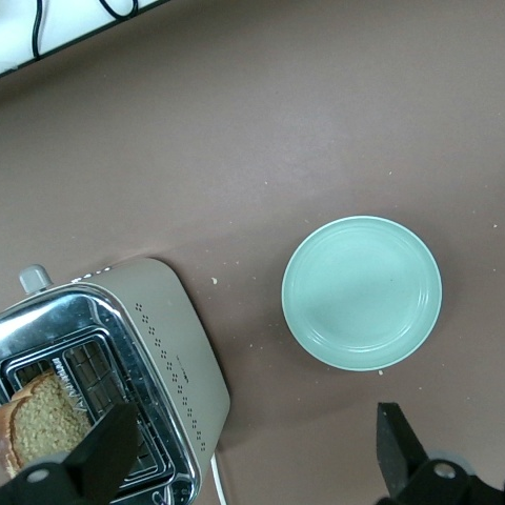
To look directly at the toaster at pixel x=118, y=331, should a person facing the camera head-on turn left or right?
right
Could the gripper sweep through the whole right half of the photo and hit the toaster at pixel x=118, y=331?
no
